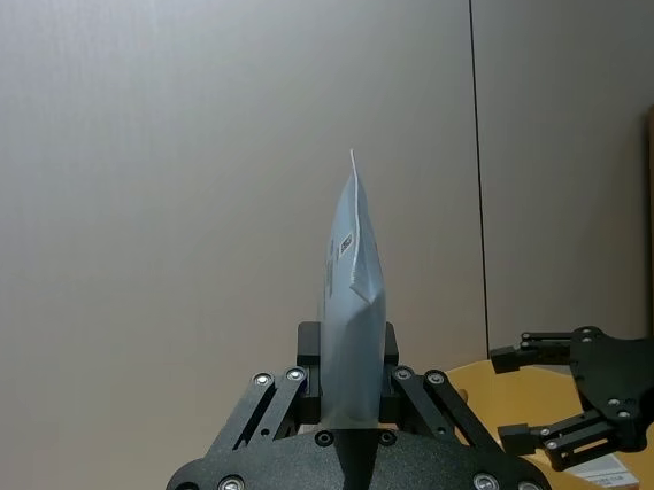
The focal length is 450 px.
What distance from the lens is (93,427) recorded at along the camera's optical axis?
39.6 cm

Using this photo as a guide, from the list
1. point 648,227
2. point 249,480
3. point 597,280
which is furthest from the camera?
point 648,227

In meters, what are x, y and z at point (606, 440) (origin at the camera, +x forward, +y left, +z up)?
(0.251, -0.159, -0.111)

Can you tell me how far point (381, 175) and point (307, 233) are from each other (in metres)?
0.123

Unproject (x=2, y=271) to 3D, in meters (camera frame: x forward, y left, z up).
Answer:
(0.364, 0.263, -0.021)

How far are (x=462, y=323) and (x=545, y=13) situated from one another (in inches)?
19.17

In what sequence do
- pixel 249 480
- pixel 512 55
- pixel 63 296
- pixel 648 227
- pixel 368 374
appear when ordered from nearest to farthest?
pixel 249 480 < pixel 368 374 < pixel 63 296 < pixel 512 55 < pixel 648 227

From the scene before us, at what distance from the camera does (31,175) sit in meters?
0.375

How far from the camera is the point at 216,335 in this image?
17.76 inches

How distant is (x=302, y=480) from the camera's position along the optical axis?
10.9cm

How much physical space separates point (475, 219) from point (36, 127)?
20.46 inches

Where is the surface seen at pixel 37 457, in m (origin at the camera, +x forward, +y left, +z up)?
(0.374, 0.243, -0.178)

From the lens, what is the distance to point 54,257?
0.383m

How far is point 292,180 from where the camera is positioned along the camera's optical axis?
492 mm

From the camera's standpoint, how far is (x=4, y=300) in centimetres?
36.5

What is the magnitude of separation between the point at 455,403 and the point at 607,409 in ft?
0.535

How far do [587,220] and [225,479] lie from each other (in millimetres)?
799

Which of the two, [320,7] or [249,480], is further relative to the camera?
[320,7]

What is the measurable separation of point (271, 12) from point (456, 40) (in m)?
0.266

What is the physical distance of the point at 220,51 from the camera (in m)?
0.452

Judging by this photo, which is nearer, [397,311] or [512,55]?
[397,311]

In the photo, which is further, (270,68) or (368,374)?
(270,68)

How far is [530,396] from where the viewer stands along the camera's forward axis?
599 mm
